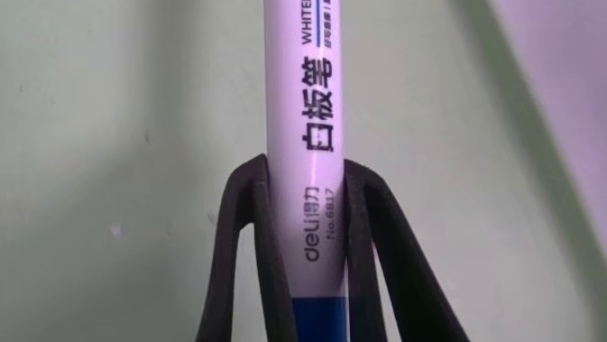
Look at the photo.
Tell me if the point at (308, 123) is beyond 20 centimeters from the camera. (Y/N)
N
Which of these two is further from the camera: the point at (124, 202), the point at (534, 129)?
the point at (534, 129)
What is the direct line distance between the point at (534, 129) and the point at (174, 146)? Roughly is fine.
12 centimeters
Is the point at (54, 237) at less than 40 centimeters from the camera? (Y/N)
Y
